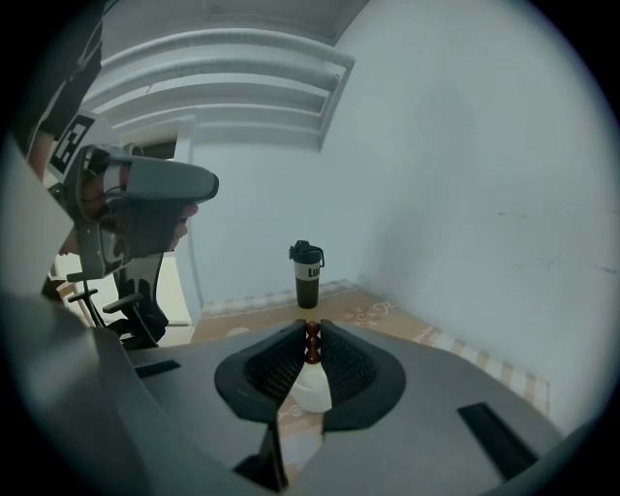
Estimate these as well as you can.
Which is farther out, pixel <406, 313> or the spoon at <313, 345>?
pixel <406, 313>
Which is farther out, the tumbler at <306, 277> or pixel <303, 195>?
pixel <303, 195>
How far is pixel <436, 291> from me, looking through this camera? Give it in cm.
33.5 centimeters
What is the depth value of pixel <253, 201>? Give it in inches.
36.8 inches
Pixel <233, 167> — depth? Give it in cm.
85.1 centimeters
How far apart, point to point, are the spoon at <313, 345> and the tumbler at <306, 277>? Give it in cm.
32.8 centimeters
